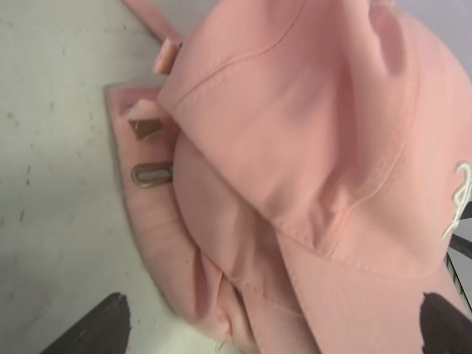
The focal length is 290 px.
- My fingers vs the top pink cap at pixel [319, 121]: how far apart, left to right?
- 1.6 centimeters to the right
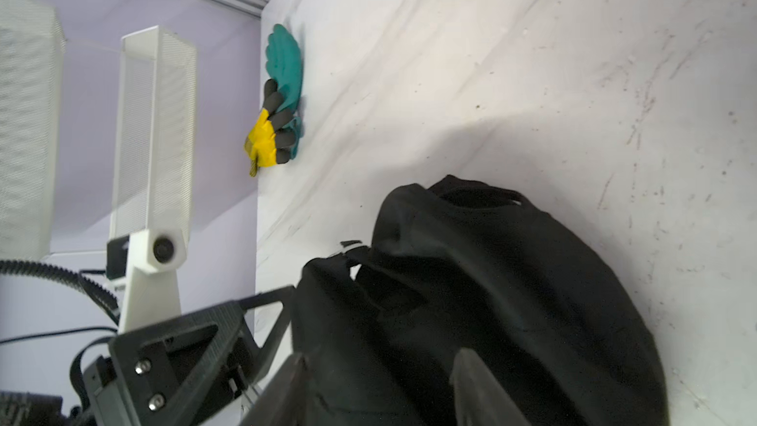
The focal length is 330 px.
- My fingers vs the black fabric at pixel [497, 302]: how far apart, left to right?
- 6.1 centimeters to the right
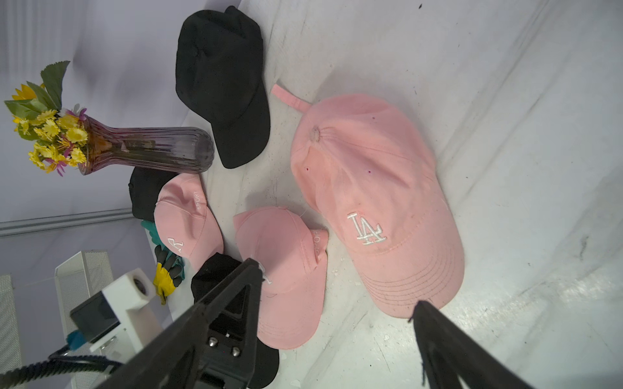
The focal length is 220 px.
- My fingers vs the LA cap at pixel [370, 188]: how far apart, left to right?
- 6.2 centimeters to the right
